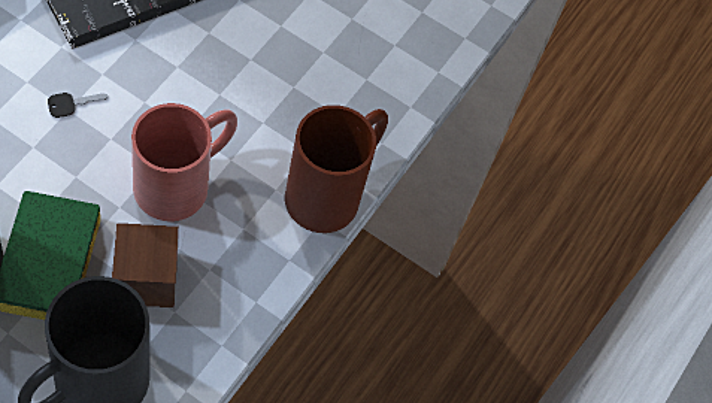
How far is the mug at 175,148 from me, looking through this camera? Tell me briefly. -> Somewhere near 115.0cm.
Say the depth of the sponge at 45,252. Tell me briefly. -> The sponge at 45,252 sits about 108.0cm away.
Report the point-to-point distance between the surface at 94,351 and the mug at 175,148. Tell me briefly. -> The distance is about 19.4cm.
If I'm looking through this camera, how far away is the surface at 94,351? Tell me briefly. -> Depth: 106.9cm.
Which object has the greater depth, the surface at 366,238 or the cube at 148,261? Tell me briefly. -> The surface at 366,238 is deeper.
Distance of the surface at 69,352 from camera < 82cm? Write 1 for yes and 0 for no. -> 0
Need depth of the surface at 147,196 from the camera. Tell me briefly. -> About 110.8cm from the camera.
